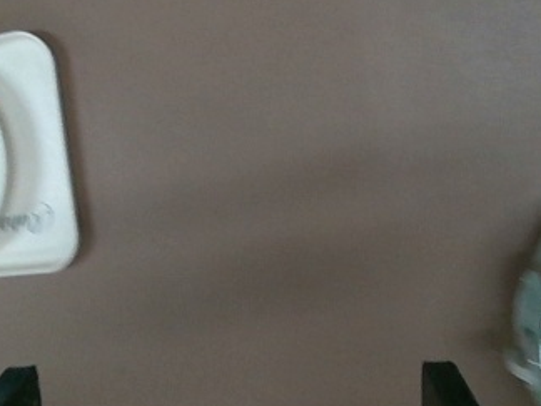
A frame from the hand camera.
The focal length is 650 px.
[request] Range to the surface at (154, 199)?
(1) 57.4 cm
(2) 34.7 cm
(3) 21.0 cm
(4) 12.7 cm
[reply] (1)
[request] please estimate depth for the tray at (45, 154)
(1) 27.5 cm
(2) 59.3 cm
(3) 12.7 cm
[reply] (2)
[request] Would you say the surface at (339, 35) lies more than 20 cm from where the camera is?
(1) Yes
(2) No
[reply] (1)
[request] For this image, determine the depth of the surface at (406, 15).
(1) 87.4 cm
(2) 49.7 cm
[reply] (2)
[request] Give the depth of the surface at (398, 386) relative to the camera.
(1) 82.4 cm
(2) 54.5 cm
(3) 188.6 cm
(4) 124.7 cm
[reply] (2)
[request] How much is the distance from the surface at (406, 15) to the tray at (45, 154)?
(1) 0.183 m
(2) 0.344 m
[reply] (2)
